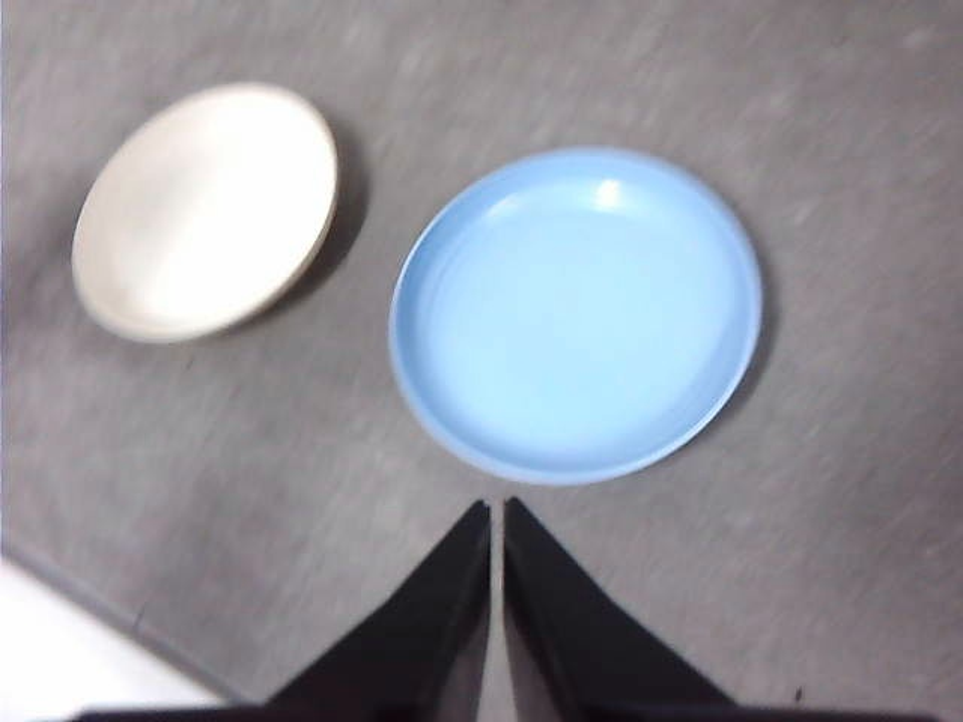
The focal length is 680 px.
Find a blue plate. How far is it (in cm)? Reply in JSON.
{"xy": [577, 307], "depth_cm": 38.9}
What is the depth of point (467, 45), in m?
0.490
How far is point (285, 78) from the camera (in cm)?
52.6
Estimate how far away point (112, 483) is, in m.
0.427
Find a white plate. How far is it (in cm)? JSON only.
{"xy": [208, 211], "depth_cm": 48.5}
